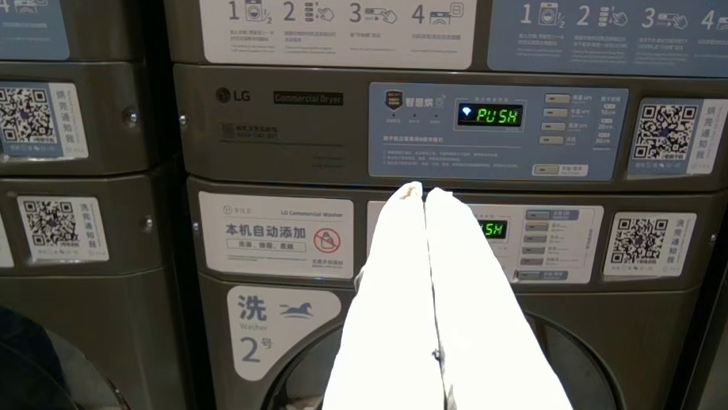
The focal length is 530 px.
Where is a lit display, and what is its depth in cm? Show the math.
Location: (489, 115)
Opposite edges: (458, 114), (523, 116)
Size in pixels = sqrt((523 - 458)^2 + (116 - 114)^2) = 65 px
Actual size: about 7.2 cm
Depth = focal length * actual size / size in pixels = 530 * 7.2 / 65 = 58.7 cm
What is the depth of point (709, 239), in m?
0.652
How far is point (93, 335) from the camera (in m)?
0.719
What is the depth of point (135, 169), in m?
0.644
